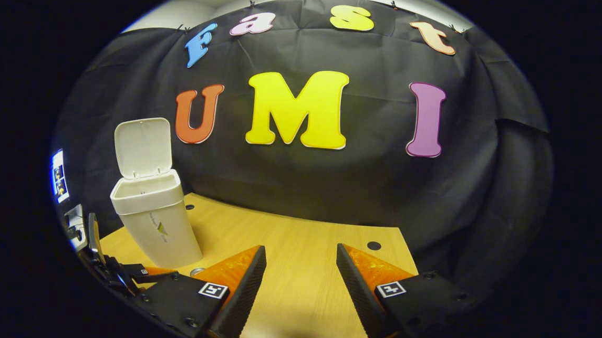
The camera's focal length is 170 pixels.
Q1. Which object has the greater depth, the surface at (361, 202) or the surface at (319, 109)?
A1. the surface at (361, 202)

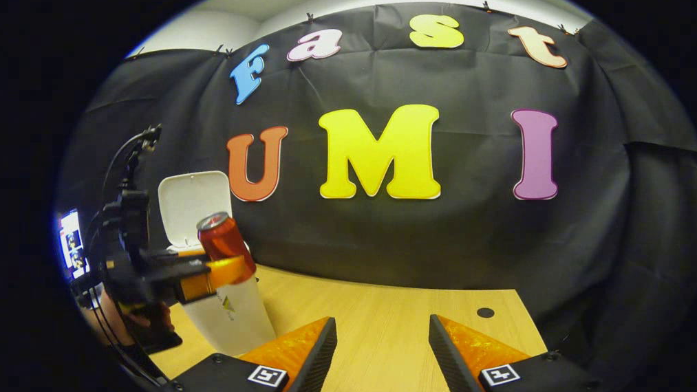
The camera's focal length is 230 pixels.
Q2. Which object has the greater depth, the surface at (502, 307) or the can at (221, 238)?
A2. the surface at (502, 307)

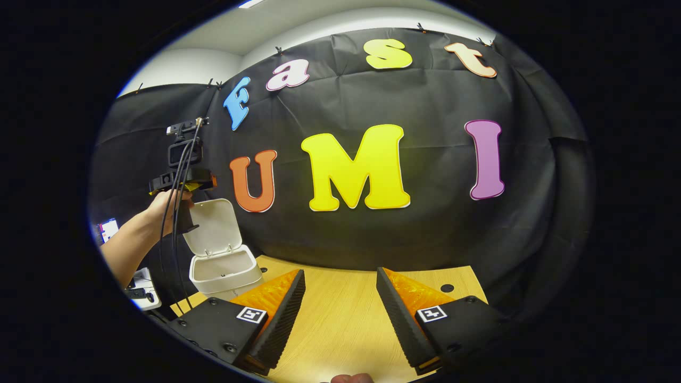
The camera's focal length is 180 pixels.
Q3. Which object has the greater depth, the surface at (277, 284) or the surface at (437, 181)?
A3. the surface at (437, 181)

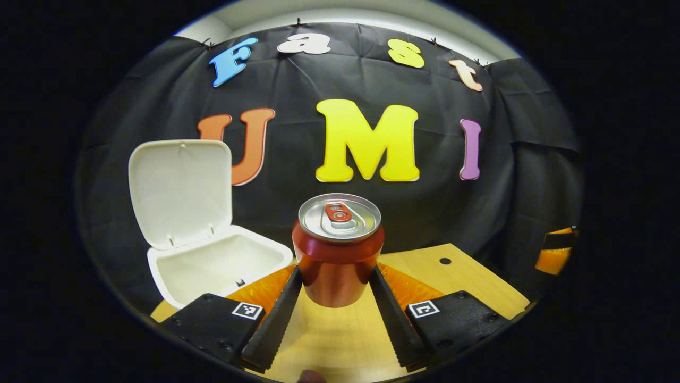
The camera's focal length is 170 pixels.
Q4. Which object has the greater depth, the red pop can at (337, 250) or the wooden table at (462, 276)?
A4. the wooden table

